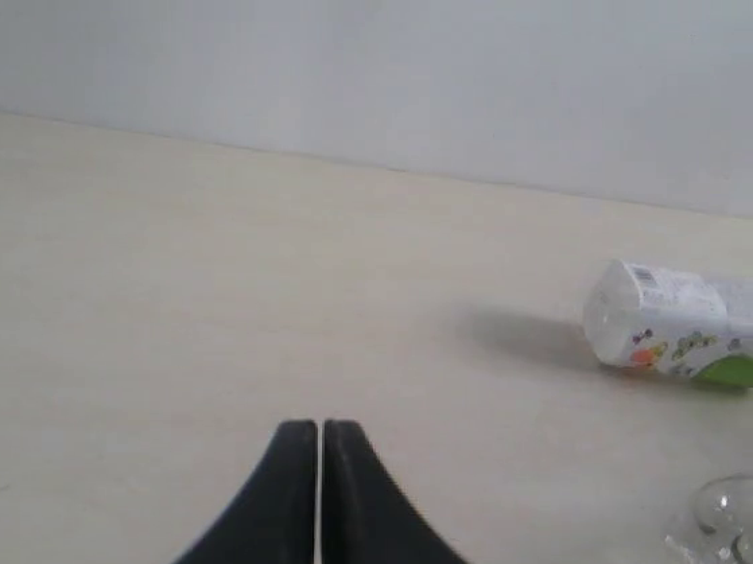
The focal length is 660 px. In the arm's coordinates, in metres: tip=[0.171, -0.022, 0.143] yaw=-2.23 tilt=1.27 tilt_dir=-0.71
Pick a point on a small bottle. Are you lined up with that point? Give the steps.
Small bottle: pixel (672, 322)
Going straight down, the gripper lands: below the picture
Gap right in the picture ≈ 0.250 m
Gap up in the picture ≈ 0.253 m
Picture right, in the arm's axes = (cos(yaw), sin(yaw)) = (cos(-2.23), sin(-2.23)) = (-0.612, -0.790)
Picture up, in the arm's axes = (-sin(yaw), cos(yaw)) = (0.790, -0.612)
Move = gap right × picture right + gap up × picture up = 0.250 × (-0.612, -0.790) + 0.253 × (0.790, -0.612) = (0.047, -0.352) m
New position = tip + move = (0.171, -0.022) + (0.047, -0.352) = (0.218, -0.374) m
Distance to move = √(0.047² + (-0.352)²) = 0.355 m
Lined up (within 0.02 m)? 0.355 ≥ 0.02, so no
